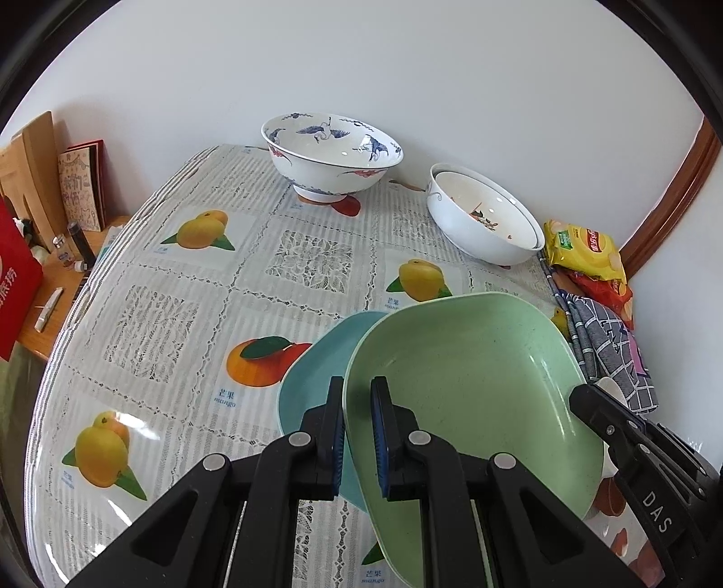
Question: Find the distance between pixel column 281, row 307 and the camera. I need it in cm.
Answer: In camera coordinates, pixel column 281, row 307 has a depth of 23.7 cm.

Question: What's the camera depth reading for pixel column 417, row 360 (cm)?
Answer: From where the picture was taken, pixel column 417, row 360 is about 14.5 cm away.

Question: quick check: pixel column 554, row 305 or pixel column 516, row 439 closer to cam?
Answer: Between pixel column 554, row 305 and pixel column 516, row 439, the one closer to the camera is pixel column 516, row 439.

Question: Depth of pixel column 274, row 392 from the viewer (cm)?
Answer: Pixel column 274, row 392 is at a depth of 19.7 cm.

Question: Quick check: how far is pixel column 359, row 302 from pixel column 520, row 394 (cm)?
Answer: The actual distance between pixel column 359, row 302 and pixel column 520, row 394 is close to 16.4 cm.

